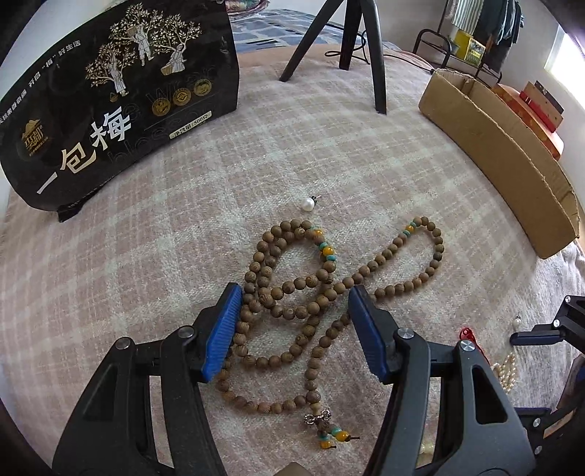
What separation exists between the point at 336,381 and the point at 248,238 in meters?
0.098

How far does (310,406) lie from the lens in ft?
0.300

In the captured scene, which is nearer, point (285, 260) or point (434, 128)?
point (285, 260)

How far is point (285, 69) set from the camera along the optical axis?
24.1cm

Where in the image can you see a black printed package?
[110,99]

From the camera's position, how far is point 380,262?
13.0 cm

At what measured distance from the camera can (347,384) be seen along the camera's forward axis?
0.098 metres

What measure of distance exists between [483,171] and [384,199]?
162mm

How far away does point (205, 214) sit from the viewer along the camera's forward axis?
14.2 centimetres

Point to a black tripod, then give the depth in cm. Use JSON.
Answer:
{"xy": [351, 48], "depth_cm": 23.9}

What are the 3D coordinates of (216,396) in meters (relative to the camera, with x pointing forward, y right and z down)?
(0.091, -0.040, 0.088)

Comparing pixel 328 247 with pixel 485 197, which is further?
pixel 485 197

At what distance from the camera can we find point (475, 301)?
0.390ft

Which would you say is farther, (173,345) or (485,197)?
(485,197)

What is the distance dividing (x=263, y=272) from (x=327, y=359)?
0.060 m

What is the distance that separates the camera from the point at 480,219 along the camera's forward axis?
0.504 feet

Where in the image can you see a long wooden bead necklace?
[311,293]

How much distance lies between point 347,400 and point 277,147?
0.606ft

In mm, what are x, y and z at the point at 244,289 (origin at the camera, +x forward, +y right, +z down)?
(121, -27, 33)

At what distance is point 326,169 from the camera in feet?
0.545
